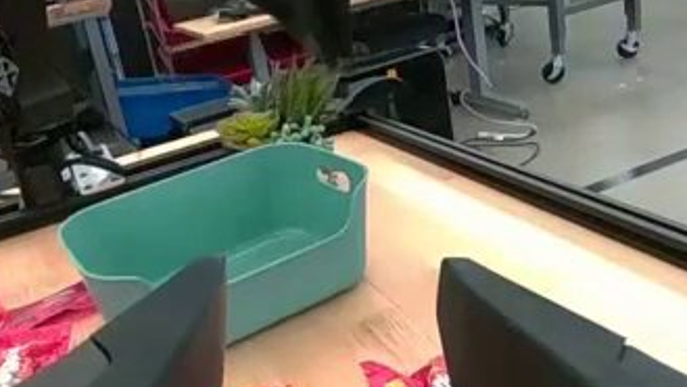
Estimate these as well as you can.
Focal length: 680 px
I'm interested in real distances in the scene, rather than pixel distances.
what is distance between the point at (x=591, y=72) and the point at (x=387, y=99)
Answer: 344.2 cm
Report the point-to-point distance between the point at (x=594, y=149) and the point at (x=155, y=130).
Answer: 194.2 cm
What's the depth to the point at (x=452, y=373)?
Answer: 10.4 cm
What depth does the camera see the point at (x=264, y=377) at?
Answer: 40.4 cm
I want to know how far the point at (x=452, y=373) is from the point at (x=264, y=377).
Answer: 31.8 cm
